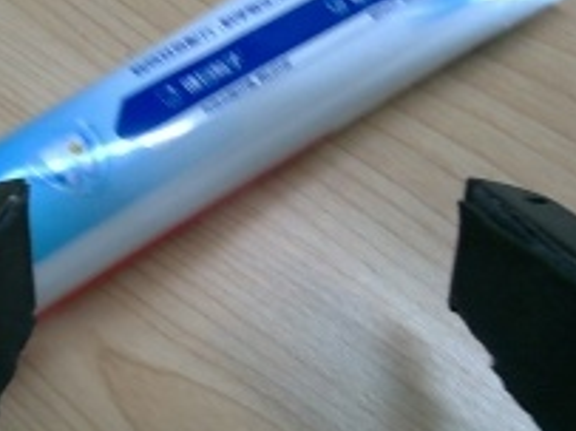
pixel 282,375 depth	137 mm
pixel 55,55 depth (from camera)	174 mm
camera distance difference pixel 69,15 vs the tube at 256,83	45 mm
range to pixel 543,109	164 mm
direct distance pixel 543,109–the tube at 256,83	75 mm
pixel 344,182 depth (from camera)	156 mm
